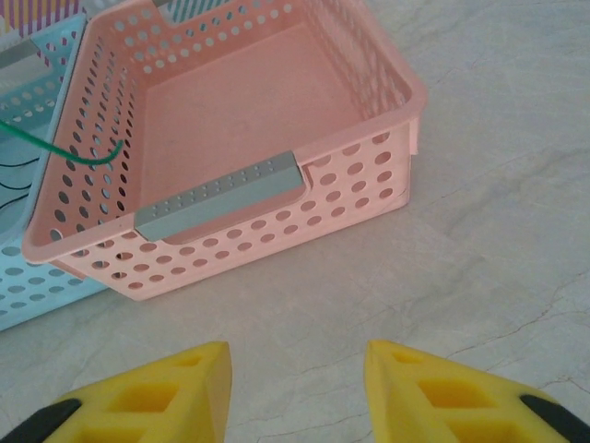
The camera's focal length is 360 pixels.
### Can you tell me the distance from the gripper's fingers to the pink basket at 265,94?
284 mm

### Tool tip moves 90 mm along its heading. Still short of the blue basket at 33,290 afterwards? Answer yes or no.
yes

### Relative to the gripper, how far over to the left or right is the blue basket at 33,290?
168 mm to the left

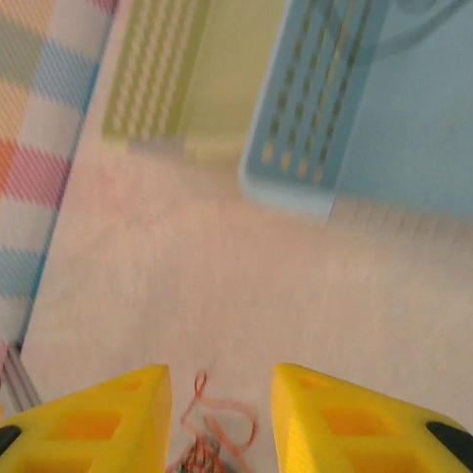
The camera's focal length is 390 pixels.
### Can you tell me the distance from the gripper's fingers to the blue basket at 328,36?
216 mm

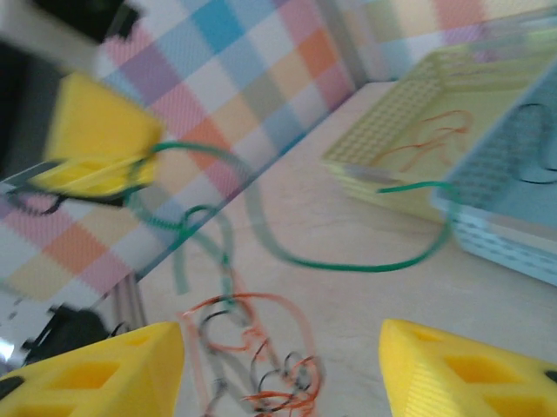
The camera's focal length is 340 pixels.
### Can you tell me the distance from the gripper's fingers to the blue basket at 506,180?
382 mm

